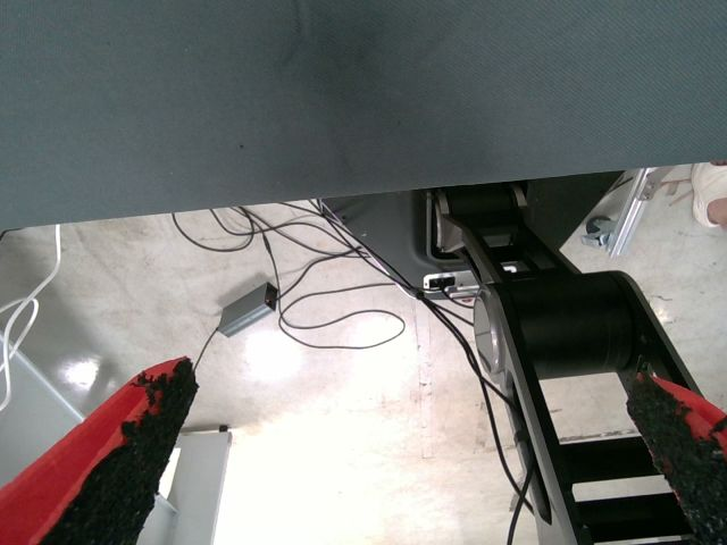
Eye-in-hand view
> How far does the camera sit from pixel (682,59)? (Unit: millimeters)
About 178 mm
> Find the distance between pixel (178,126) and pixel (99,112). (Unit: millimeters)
About 30 mm
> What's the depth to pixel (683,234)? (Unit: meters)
About 1.377 m
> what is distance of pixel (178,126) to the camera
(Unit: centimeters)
About 18.1 cm
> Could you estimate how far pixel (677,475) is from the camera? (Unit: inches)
About 3.2 in
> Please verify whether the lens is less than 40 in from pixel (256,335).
No
